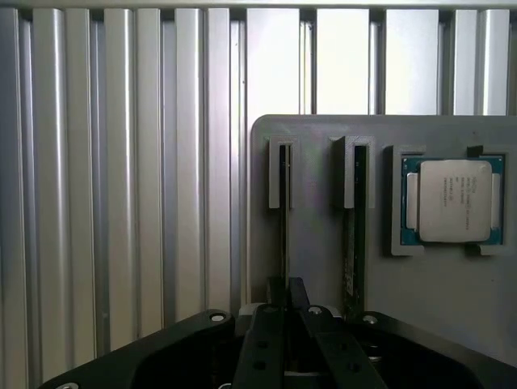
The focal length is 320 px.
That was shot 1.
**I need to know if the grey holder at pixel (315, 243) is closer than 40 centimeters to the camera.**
Yes

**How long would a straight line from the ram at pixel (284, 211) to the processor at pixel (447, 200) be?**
Approx. 8 centimeters

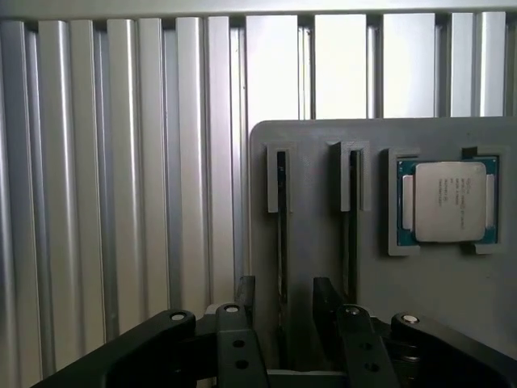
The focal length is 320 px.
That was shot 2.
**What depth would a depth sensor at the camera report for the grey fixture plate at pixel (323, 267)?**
Approx. 18 centimeters

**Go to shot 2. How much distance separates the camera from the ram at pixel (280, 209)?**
Approx. 17 centimeters

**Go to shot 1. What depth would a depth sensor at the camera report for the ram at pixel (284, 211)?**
Approx. 16 centimeters

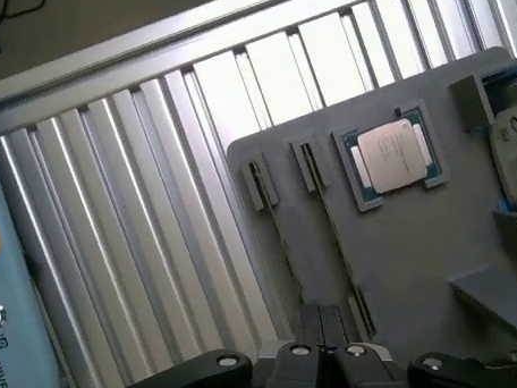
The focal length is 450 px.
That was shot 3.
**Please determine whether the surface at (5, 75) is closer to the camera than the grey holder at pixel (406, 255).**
No

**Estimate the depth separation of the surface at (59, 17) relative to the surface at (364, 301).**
Approx. 91 centimeters

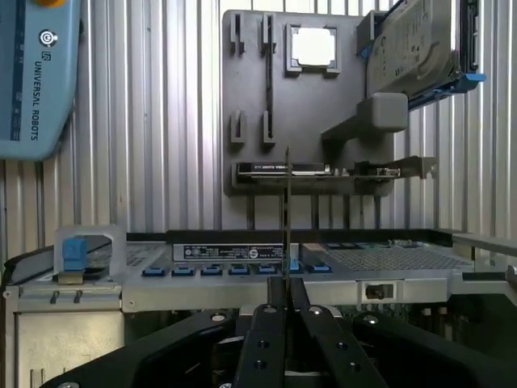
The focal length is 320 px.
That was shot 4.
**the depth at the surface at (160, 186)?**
Approx. 37 centimeters

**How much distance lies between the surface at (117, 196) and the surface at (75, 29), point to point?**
Approx. 18 centimeters

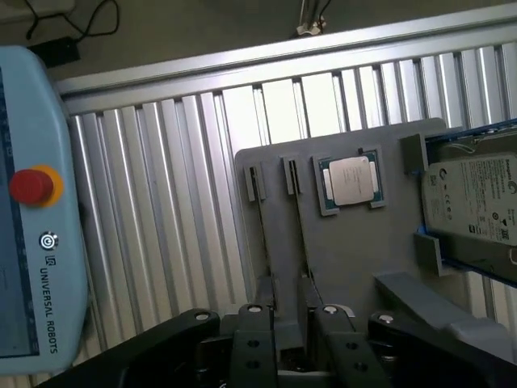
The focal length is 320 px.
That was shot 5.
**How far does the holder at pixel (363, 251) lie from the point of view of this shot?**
Approx. 31 centimeters

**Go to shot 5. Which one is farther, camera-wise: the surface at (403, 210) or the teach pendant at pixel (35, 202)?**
The surface at (403, 210)

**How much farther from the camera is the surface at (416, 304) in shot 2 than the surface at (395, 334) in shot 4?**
9 centimeters

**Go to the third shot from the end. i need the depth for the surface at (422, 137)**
Approx. 29 centimeters

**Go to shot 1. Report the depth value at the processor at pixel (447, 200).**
Approx. 16 centimeters

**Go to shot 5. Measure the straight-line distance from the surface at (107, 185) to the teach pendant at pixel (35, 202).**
Approx. 7 centimeters

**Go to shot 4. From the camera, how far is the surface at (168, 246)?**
Approx. 35 centimeters

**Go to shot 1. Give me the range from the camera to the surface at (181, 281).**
Approx. 18 centimeters

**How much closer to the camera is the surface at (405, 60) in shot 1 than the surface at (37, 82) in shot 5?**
9 centimeters

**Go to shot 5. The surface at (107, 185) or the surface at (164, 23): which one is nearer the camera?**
The surface at (107, 185)

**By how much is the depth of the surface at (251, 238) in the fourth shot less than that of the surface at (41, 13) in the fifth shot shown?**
79 centimeters

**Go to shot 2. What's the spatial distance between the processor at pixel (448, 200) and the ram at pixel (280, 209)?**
Approx. 9 centimeters

